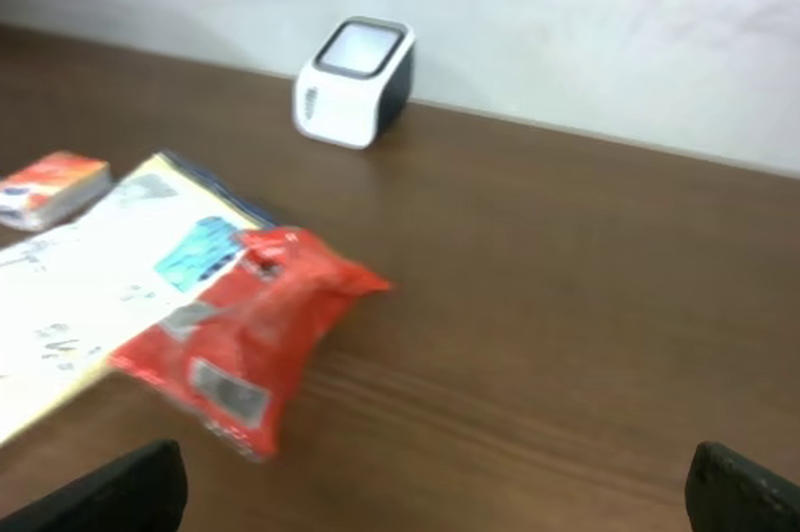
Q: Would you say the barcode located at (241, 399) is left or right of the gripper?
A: Left.
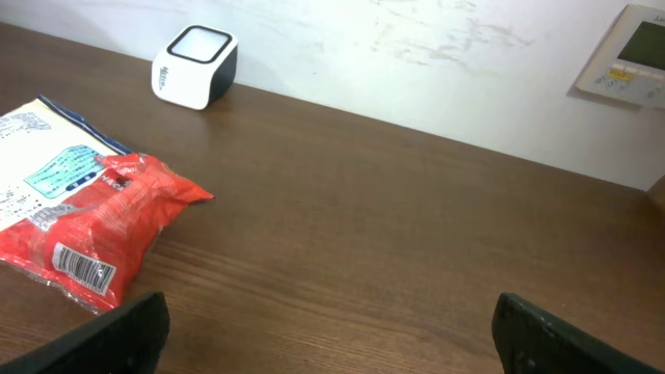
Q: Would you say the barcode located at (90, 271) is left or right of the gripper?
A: Left.
